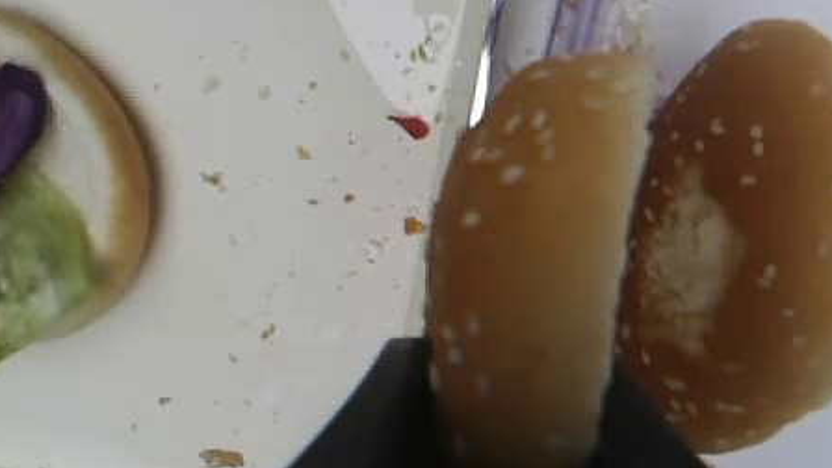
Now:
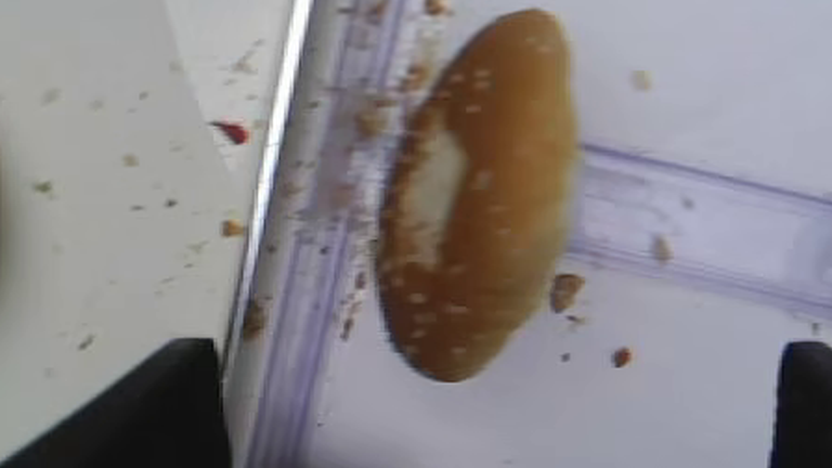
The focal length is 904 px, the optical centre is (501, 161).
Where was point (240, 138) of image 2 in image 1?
[420, 132]
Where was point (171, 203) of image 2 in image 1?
[349, 198]
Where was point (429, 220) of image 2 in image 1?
[687, 298]
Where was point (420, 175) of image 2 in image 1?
[668, 237]
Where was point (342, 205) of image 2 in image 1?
hidden
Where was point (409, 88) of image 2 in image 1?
hidden
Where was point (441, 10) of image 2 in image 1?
out of view
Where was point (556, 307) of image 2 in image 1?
hidden
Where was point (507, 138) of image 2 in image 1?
[798, 225]
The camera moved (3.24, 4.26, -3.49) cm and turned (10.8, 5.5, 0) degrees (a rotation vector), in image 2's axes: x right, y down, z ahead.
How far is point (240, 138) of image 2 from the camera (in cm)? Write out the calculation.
Match in image 1: (420, 132)
Lens distortion: small
Corrected for the turn = (420, 132) rotated by (-10.8, -5.5, 0) degrees = (330, 304)
Shift in y = 304 − 138 = 166 px
Pixels from centre = 304 − 161 = 143 px
Depth = (focal length × move down − pixels from centre × move ahead) ÷ shift = (904 × 4.26 − 143 × (-3.49)) ÷ 166 = (3851.04 − (-499.07)) ÷ 166 = 4350.11 ÷ 166 = 26.2 cm
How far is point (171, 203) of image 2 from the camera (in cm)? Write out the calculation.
Match in image 1: (349, 198)
Lens distortion: small
Corrected for the turn = (349, 198) rotated by (-10.8, -5.5, 0) degrees = (252, 375)
Shift in y = 375 − 203 = 172 px
Pixels from centre = 375 − 161 = 214 px
Depth = (focal length × move down − pixels from centre × move ahead) ÷ shift = (904 × 4.26 − 214 × (-3.49)) ÷ 172 = (3851.04 − (-746.86)) ÷ 172 = 4597.9 ÷ 172 = 26.7 cm
